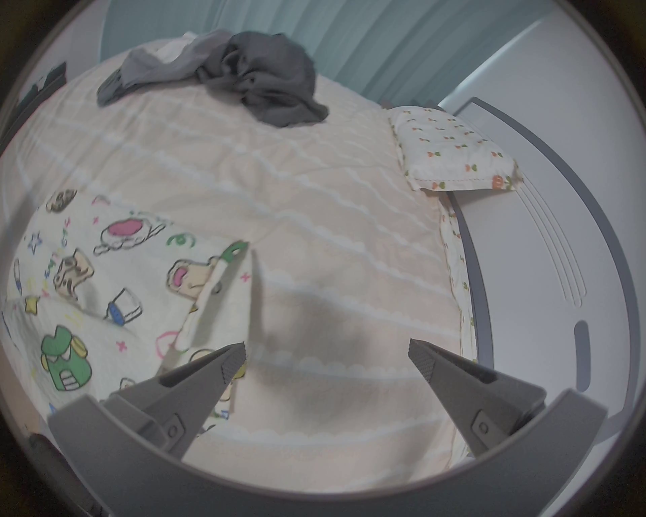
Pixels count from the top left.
Camera-wise, pixel (246, 270) or pixel (411, 410), which is closer?
pixel (246, 270)

Depth reading at pixel (368, 330)? Answer in centimeters. No need to be exact.
20cm

Looking at this photo, what's the depth of pixel (390, 395)? Answer in centimeters. No need to be exact.
18cm

